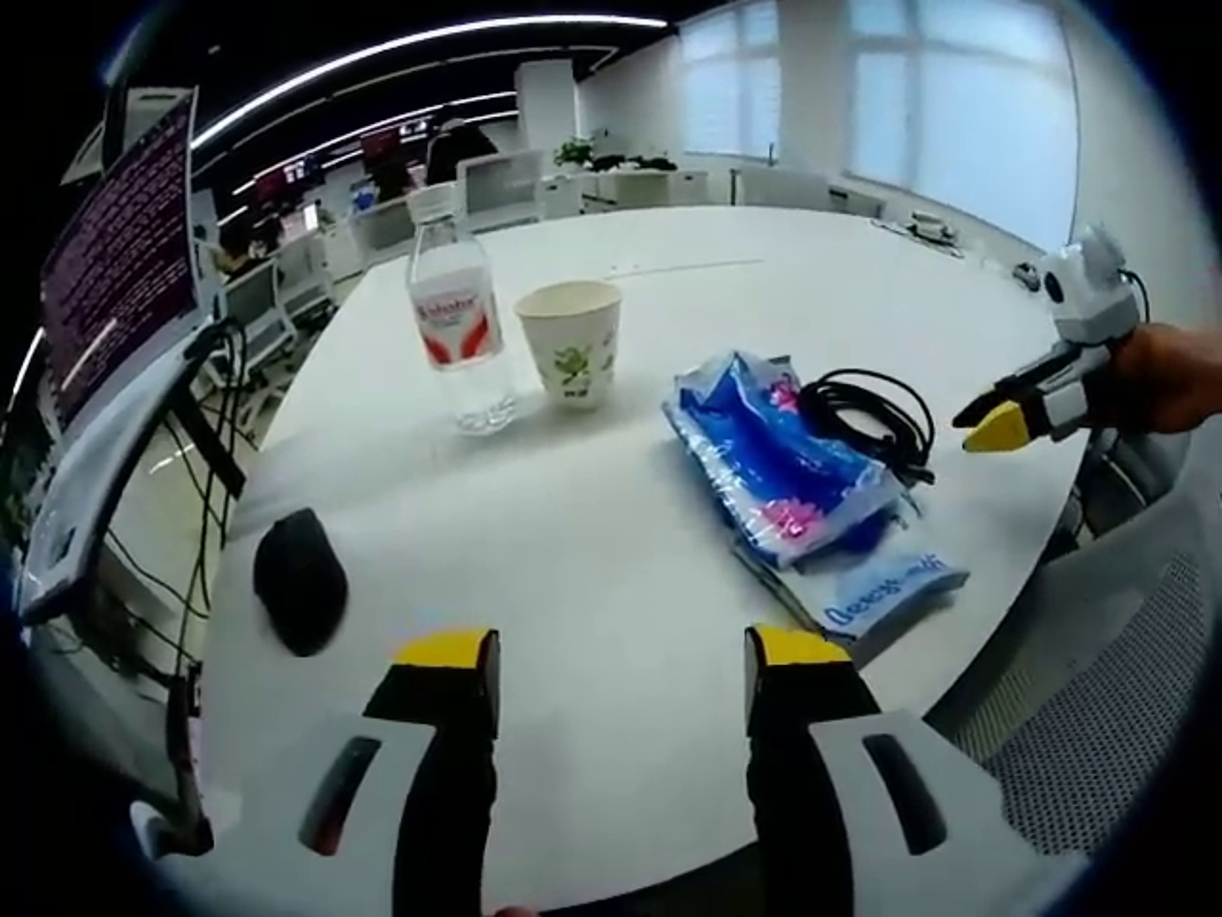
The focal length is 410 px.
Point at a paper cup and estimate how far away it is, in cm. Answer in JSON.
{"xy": [569, 319], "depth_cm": 24.1}
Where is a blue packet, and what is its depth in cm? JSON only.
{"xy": [795, 491], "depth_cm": 19.5}
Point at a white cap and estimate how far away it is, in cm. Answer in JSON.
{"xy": [434, 201], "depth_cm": 18.0}
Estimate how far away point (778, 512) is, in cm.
19.1
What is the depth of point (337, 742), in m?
0.047
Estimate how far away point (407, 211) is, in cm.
181.3
